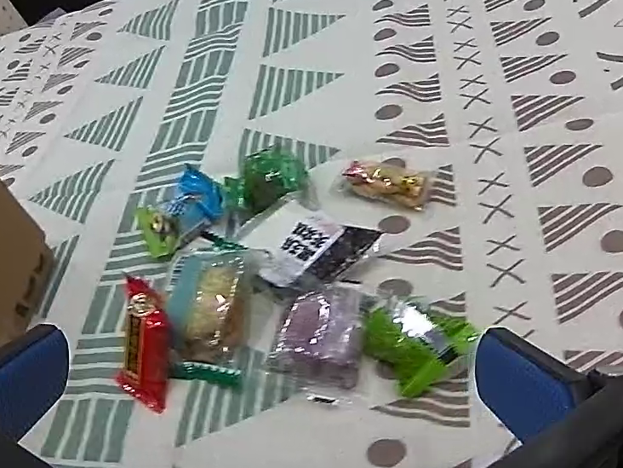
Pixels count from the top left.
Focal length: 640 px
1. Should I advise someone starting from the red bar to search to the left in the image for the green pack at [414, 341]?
no
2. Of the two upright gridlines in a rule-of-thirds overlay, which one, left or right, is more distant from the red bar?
right
